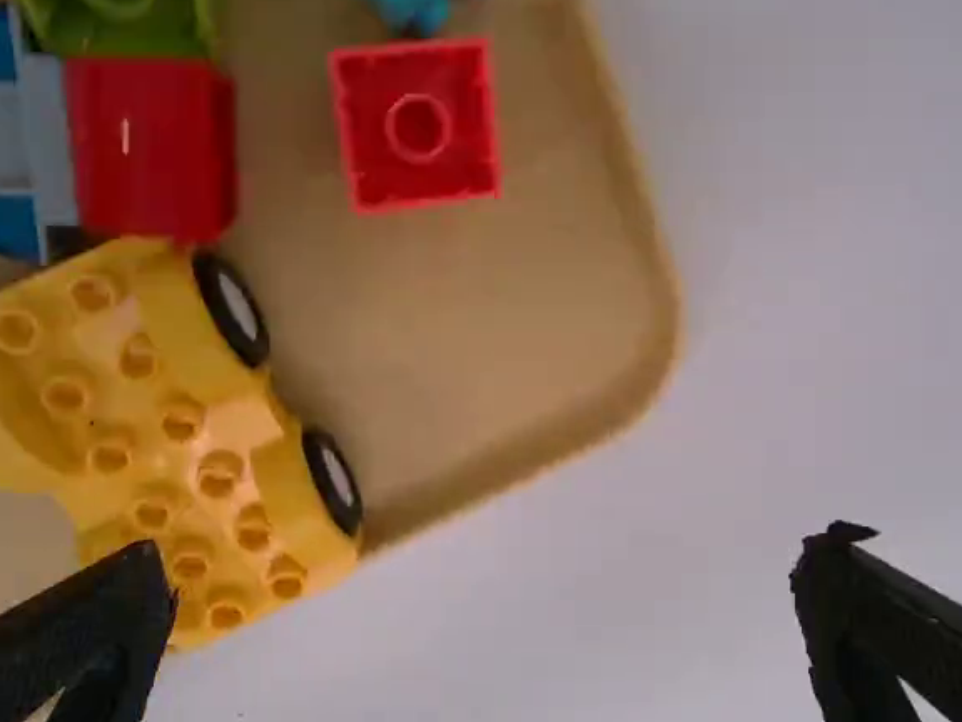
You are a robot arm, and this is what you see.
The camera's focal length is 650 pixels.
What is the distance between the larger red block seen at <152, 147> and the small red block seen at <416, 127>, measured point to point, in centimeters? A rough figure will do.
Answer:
5 centimeters
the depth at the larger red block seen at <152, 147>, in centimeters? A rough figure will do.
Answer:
12 centimeters
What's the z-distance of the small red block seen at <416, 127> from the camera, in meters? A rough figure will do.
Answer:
0.13 meters
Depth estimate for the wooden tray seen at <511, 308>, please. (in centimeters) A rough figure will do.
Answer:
17 centimeters
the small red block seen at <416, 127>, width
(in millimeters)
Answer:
31 millimeters
